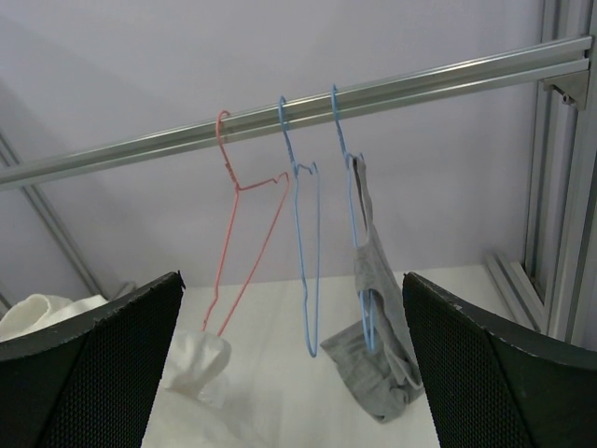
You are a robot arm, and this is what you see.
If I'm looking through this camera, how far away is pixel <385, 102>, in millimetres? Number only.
403
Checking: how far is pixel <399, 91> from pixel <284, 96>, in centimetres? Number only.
38.1
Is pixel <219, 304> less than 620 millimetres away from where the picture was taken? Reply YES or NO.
NO
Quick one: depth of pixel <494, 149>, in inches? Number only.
28.4
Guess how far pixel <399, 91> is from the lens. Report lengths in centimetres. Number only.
39.6
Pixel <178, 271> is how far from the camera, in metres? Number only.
1.044
